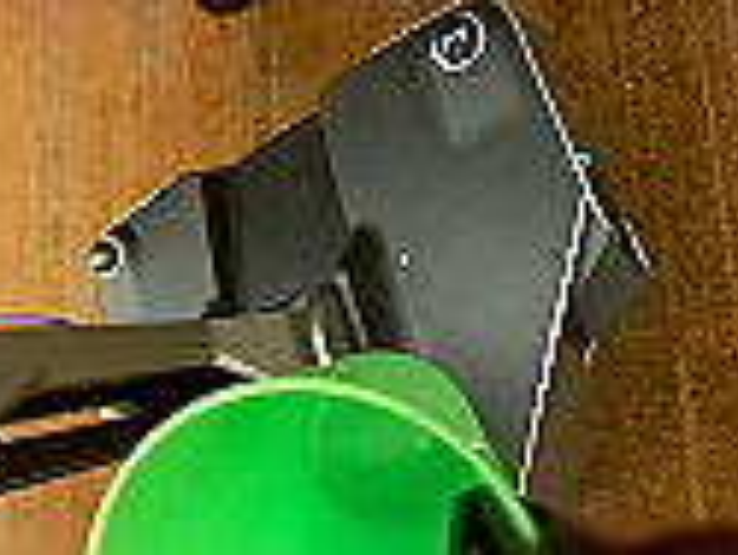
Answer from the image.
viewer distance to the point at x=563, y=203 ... 43.7 centimetres
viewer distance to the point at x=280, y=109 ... 97.3 centimetres
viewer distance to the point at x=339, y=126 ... 56.9 centimetres
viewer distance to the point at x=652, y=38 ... 65.6 centimetres
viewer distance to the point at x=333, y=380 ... 14.0 centimetres
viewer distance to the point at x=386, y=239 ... 52.1 centimetres
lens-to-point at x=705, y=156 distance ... 62.3 centimetres
